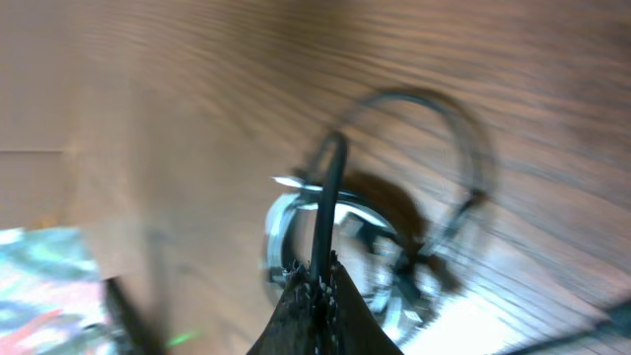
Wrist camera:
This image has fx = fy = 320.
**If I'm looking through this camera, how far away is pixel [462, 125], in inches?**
7.0 in

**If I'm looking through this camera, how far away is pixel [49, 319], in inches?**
36.6 in

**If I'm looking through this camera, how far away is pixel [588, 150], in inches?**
5.6 in

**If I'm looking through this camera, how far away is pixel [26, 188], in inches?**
30.2 in

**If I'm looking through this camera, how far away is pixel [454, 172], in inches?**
7.2 in

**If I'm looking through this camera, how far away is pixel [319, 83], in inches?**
9.6 in

